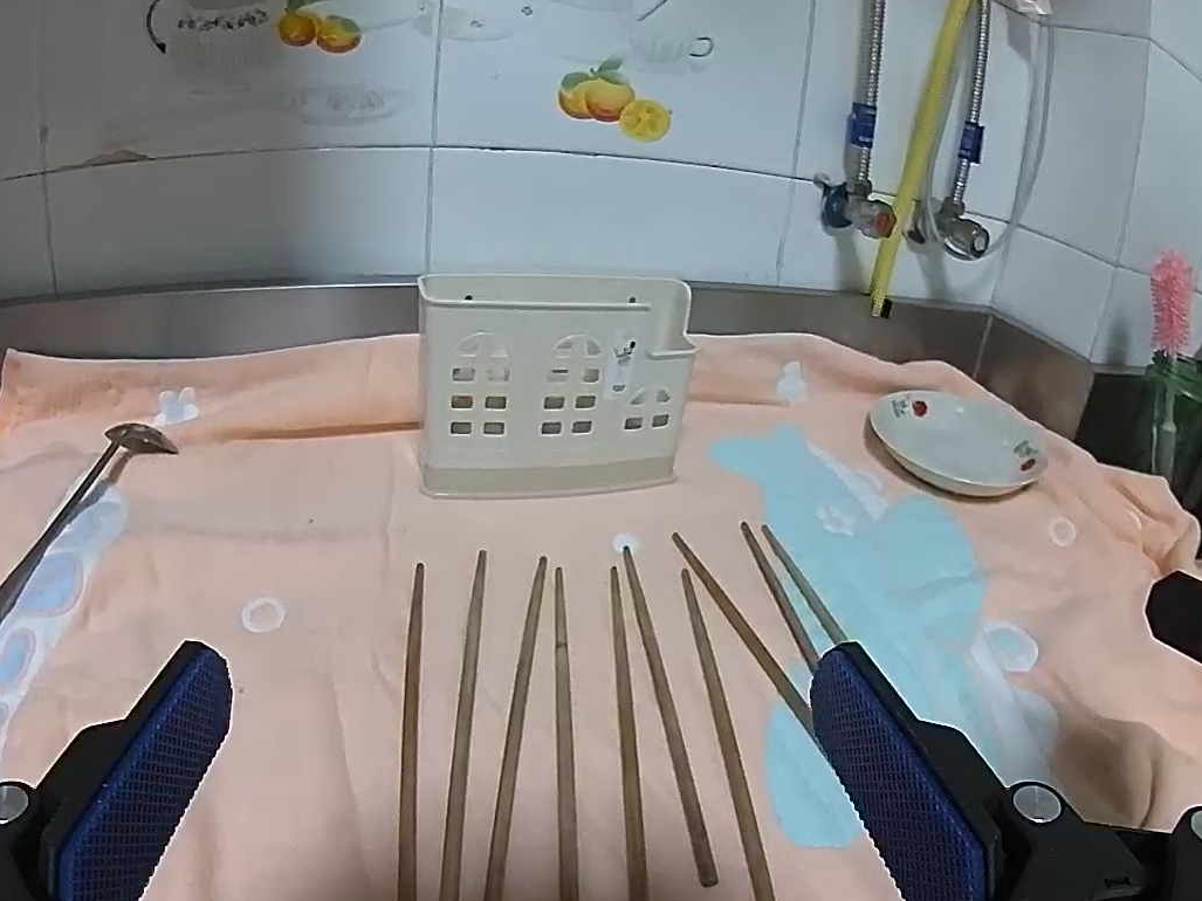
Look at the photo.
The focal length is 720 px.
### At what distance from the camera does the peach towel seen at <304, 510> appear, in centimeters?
About 46.8 centimeters from the camera.

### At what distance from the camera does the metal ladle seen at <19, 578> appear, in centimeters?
About 35.8 centimeters from the camera.

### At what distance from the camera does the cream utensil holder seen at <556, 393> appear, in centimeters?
About 47.8 centimeters from the camera.

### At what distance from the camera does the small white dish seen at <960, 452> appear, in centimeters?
About 60.3 centimeters from the camera.

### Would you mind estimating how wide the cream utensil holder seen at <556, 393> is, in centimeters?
My estimate is 18.8 centimeters.

